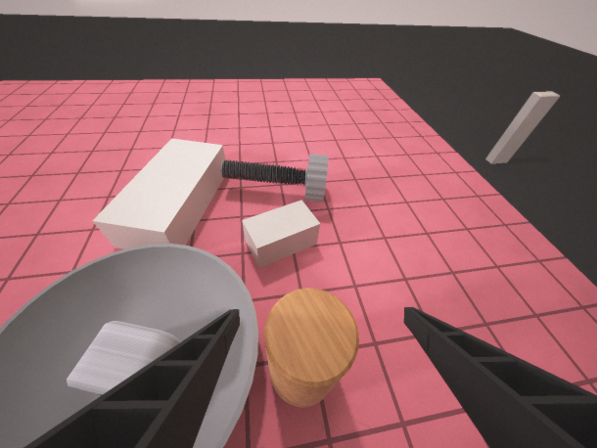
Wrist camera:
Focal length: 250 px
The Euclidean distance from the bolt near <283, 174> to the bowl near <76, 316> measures 19.4 cm.
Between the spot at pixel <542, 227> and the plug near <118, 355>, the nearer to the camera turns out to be the plug near <118, 355>.
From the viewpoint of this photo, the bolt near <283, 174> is 25.2 cm away.
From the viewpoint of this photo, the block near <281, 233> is 20.2 cm away.
